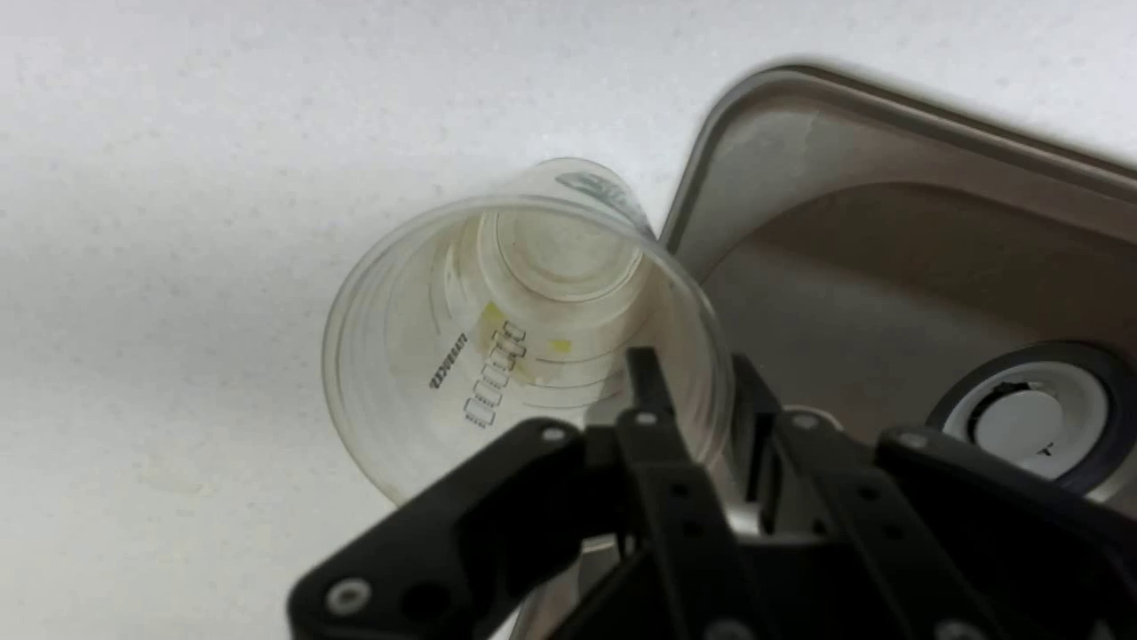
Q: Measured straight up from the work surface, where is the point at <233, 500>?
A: 0 mm
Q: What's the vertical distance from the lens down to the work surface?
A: 275 mm
